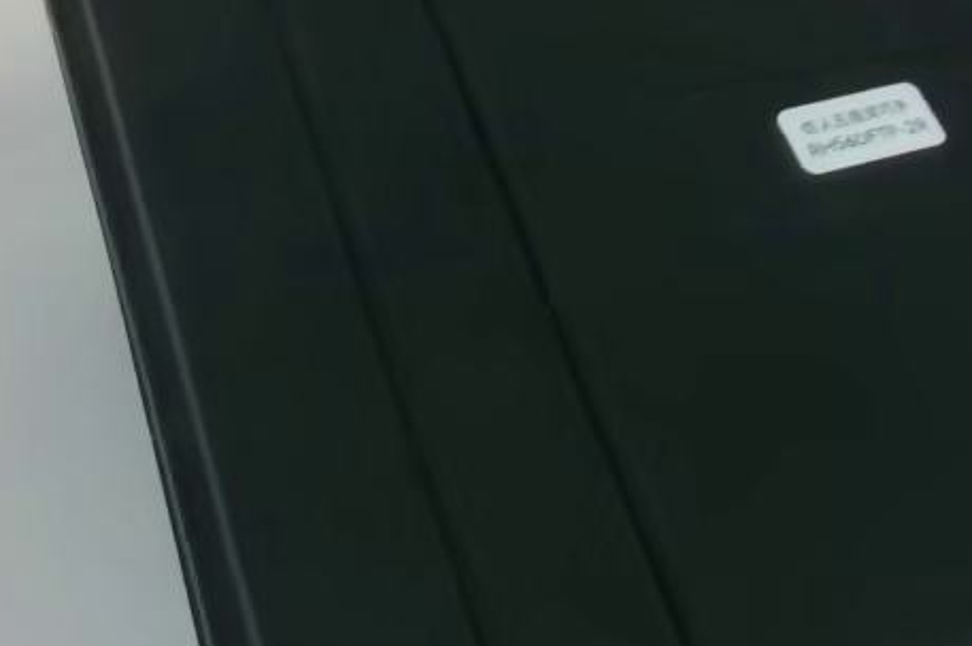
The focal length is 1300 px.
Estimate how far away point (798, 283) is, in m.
0.227
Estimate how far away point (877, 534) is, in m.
0.209
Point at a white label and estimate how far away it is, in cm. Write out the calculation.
Location: (875, 124)
Edges: (789, 146), (929, 110)
Size in pixels = √((929 - 789)² + (146 - 110)²) = 145 px
Real size ≈ 2.8 cm
Depth = focal length × real size / size in pixels = 1300 × 2.8 / 145 = 25.1 cm
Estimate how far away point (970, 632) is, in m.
0.204
